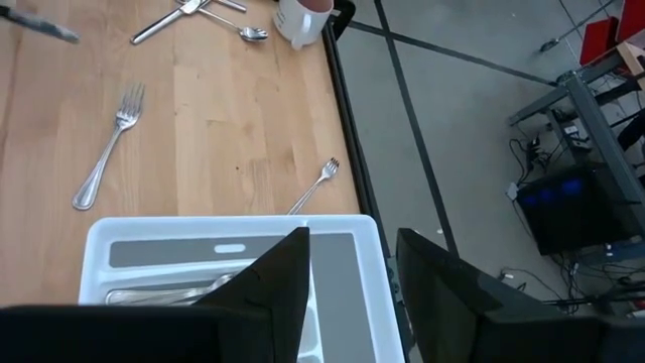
the spot at pixel x=429, y=103/the spot at pixel x=91, y=326 closer to camera: the spot at pixel x=91, y=326
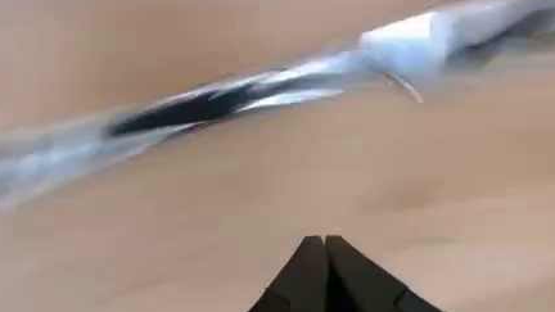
the spot at pixel x=88, y=13/the spot at pixel x=342, y=107 closer to camera: the spot at pixel x=88, y=13
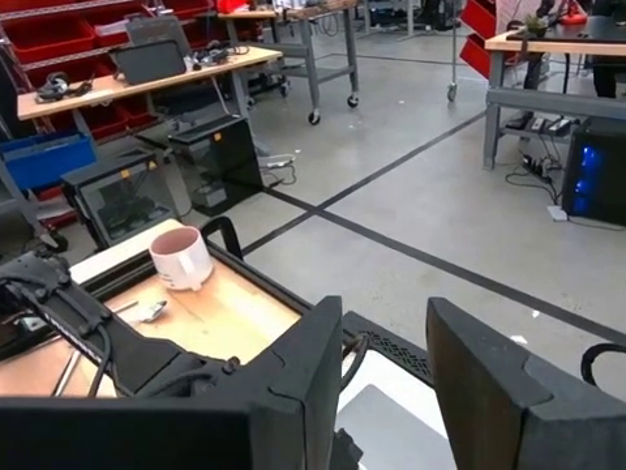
the spot at pixel x=38, y=132/the spot at pixel x=403, y=434 closer to camera: the spot at pixel x=403, y=434
